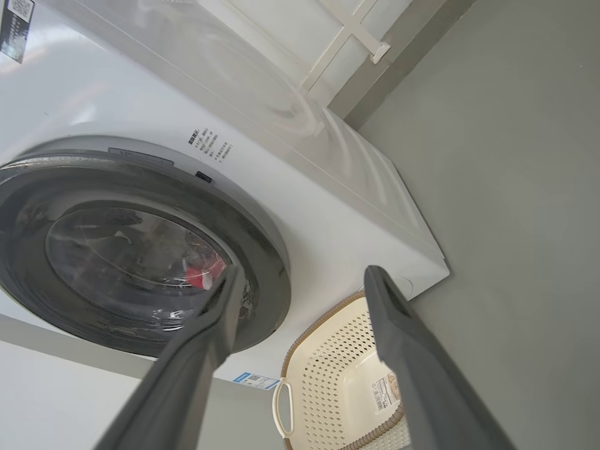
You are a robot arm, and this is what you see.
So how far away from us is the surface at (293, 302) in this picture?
58.4 centimeters

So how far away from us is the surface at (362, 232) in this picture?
48.5 centimeters

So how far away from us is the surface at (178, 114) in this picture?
35.9 centimeters

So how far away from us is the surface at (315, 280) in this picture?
54.7 centimeters

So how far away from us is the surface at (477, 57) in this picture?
85.1 centimeters

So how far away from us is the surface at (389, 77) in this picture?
113.7 centimeters

